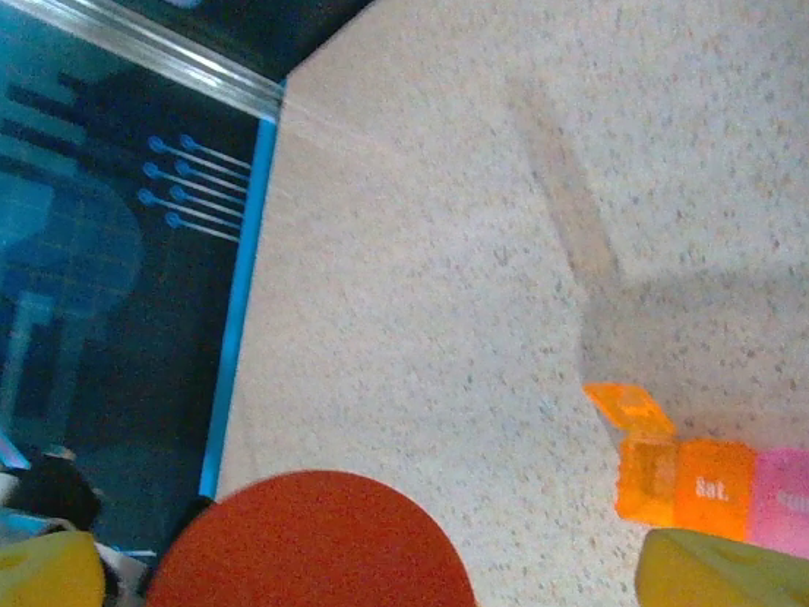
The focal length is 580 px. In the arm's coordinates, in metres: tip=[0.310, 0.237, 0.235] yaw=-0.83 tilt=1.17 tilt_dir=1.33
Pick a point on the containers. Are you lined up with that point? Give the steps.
Containers: pixel (708, 489)
Spot straight below the gripper: (367, 560)
Gap right in the picture ≈ -0.028 m, after correcting for the viewing angle (in raw pixels, the point is right of the landing spot)
Gap up in the picture ≈ 0.033 m
Picture right, in the arm's axes = (cos(yaw), sin(yaw)) = (cos(-0.83), sin(-0.83)) = (0.675, -0.738)
Picture up, in the arm's axes = (-sin(yaw), cos(yaw)) = (0.738, 0.675)
Move = gap right × picture right + gap up × picture up = -0.028 × (0.675, -0.738) + 0.033 × (0.738, 0.675) = (0.005, 0.043) m
New position = tip + move = (0.310, 0.237) + (0.005, 0.043) = (0.315, 0.280) m
Distance to move = √(0.005² + 0.043²) = 0.043 m
Lined up (within 0.02 m)? 0.043 ≥ 0.02, so no
